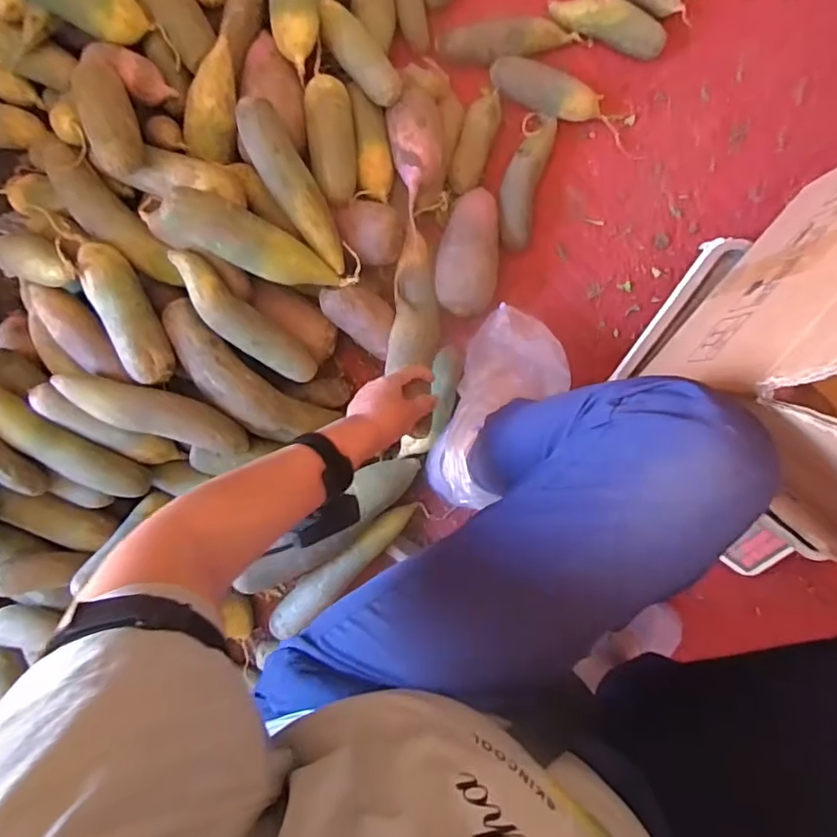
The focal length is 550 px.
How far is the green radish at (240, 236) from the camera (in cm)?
65.9
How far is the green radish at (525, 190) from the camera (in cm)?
74.5
